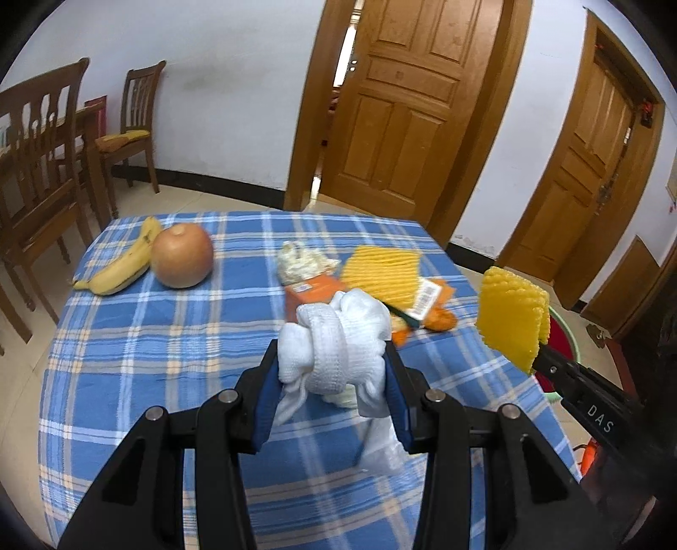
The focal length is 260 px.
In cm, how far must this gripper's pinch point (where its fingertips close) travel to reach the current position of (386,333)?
2.9

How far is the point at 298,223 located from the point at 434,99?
1.34 m

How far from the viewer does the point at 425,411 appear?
0.07m

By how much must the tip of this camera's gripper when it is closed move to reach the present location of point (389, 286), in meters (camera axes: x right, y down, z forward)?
(0.051, -0.028, 0.115)

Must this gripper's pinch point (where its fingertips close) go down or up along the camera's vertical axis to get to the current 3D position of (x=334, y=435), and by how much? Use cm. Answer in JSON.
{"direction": "down", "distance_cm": 8.7}

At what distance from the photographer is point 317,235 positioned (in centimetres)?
37.8

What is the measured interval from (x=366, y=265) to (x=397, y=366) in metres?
0.18

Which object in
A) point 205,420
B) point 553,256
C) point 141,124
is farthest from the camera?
point 553,256

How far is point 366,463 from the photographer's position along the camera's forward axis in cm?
15.4

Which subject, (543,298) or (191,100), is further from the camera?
(191,100)

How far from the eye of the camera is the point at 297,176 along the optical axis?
1.35 metres

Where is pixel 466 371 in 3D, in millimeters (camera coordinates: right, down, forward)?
(145, 101, 248)

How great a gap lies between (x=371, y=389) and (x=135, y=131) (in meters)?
1.86

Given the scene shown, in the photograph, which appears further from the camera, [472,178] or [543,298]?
[472,178]

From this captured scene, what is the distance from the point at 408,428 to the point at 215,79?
1.65 metres

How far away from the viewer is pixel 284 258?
25.8cm

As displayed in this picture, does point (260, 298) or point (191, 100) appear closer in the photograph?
point (260, 298)

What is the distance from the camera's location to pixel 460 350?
0.27 metres

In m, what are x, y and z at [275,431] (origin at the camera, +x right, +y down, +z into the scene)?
(-0.046, 0.115, 0.170)

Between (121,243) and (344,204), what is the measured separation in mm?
1578

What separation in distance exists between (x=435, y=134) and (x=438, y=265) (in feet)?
4.11

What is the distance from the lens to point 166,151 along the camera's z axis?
1.33m

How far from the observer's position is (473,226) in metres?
1.32

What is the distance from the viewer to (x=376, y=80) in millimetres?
1186

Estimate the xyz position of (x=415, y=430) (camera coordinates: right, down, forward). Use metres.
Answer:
(0.024, 0.045, 0.065)

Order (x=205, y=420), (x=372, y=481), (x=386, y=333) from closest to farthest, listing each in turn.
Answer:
(x=205, y=420)
(x=386, y=333)
(x=372, y=481)

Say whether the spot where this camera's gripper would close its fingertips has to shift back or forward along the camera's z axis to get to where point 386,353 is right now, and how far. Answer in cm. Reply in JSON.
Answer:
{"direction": "back", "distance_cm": 2.4}
